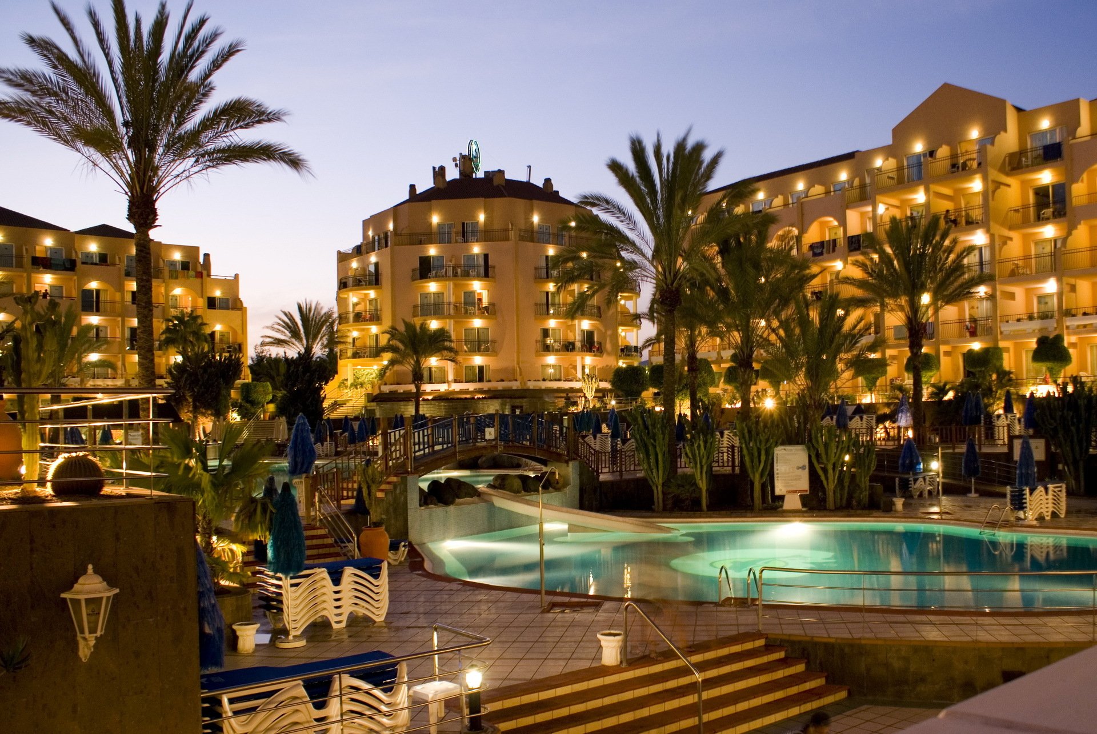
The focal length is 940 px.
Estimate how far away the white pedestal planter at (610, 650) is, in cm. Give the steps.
Endpoints: (610, 630), (610, 665)
Real size ≈ 37.5 cm
Apparent size = 665 - 630 = 35 px
Distance from the camera = focal length * real size / apparent size = 940 * 37.5 / 35 = 1007.1 cm
